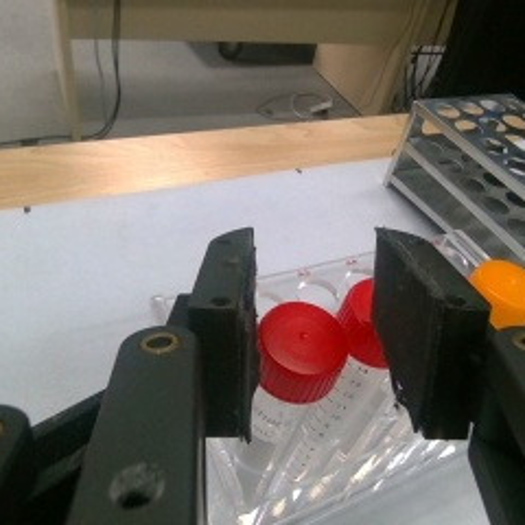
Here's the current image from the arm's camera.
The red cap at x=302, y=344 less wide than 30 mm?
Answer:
Yes.
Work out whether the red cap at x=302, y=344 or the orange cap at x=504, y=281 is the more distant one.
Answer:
The orange cap.
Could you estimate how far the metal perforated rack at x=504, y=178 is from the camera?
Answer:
Approximately 284 mm.
